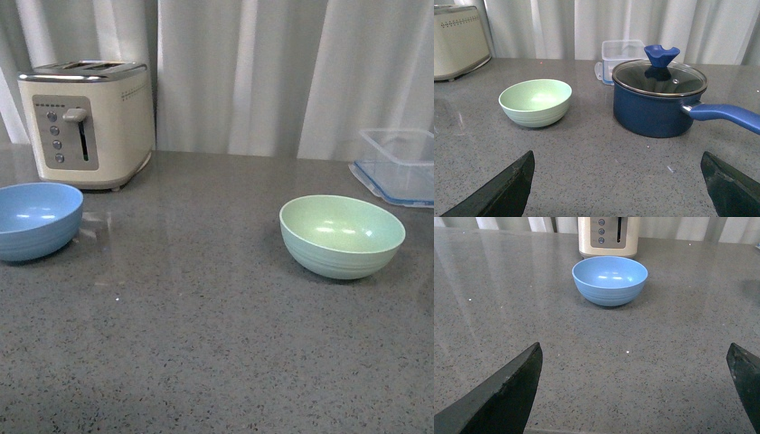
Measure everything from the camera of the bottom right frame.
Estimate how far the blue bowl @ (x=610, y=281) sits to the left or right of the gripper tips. Maybe 1.2 centimeters left.
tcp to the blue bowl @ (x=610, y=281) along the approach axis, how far The blue bowl @ (x=610, y=281): 34.1 centimeters.
